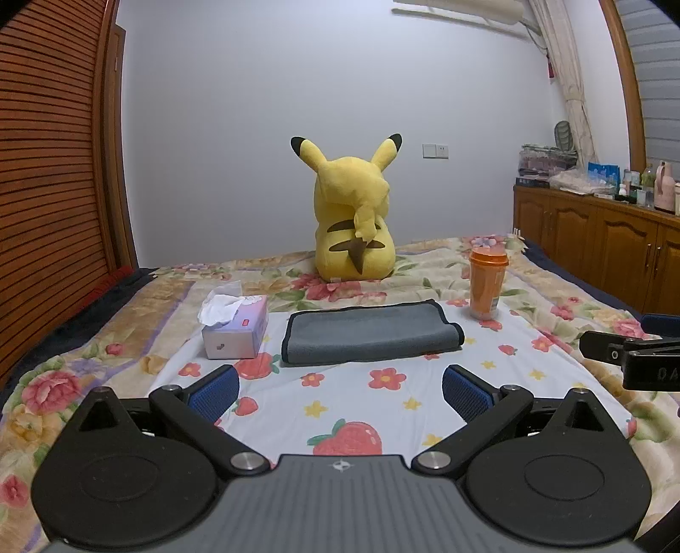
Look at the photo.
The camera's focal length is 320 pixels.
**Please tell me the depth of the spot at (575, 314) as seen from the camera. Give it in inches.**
24.2 in

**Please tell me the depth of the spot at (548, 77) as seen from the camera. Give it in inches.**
59.0 in

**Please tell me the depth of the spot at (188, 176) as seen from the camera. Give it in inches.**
63.8 in

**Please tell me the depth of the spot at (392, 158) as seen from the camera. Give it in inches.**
36.7 in

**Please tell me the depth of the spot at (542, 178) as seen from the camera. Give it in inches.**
60.9 in

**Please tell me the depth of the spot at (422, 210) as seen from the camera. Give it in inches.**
72.9 in

